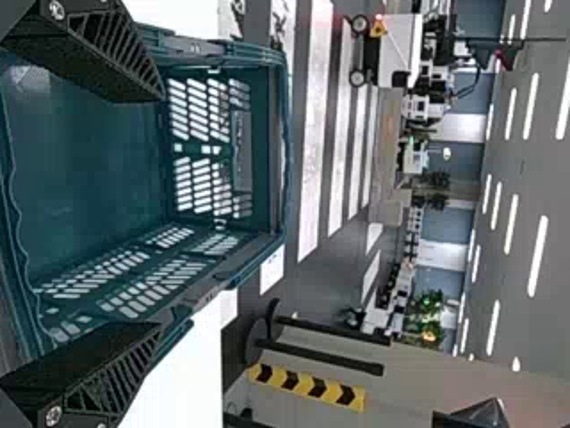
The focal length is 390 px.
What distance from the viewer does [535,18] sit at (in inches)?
306.14

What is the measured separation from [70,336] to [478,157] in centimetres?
1247.1

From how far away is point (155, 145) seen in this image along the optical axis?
1.497ft

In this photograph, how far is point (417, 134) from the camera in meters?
9.480

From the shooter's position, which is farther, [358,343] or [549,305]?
[549,305]

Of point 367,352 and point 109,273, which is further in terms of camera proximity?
point 367,352

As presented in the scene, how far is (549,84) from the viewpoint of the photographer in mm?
6082

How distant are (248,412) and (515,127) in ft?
28.180

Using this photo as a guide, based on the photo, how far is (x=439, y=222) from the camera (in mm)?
11623

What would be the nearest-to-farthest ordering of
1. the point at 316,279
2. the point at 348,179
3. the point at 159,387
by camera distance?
the point at 159,387, the point at 316,279, the point at 348,179

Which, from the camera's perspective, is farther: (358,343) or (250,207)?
(358,343)

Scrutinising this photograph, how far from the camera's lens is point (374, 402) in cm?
238.8

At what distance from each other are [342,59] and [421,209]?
8850 millimetres

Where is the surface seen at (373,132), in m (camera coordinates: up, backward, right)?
(1.267, -5.951, 1.382)

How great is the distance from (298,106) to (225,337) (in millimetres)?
1713

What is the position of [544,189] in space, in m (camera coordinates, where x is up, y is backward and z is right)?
(0.377, -5.757, 4.050)

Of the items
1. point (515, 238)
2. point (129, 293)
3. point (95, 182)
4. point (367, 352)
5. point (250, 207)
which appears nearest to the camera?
point (129, 293)

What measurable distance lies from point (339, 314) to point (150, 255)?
16.993ft

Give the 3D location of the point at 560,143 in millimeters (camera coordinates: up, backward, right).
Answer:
(1001, -5205, 3906)

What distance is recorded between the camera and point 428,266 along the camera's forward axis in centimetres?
1178.2

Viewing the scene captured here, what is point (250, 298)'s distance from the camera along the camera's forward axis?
255.7 centimetres

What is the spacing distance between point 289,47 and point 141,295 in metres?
2.601

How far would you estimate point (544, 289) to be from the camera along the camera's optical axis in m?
5.107
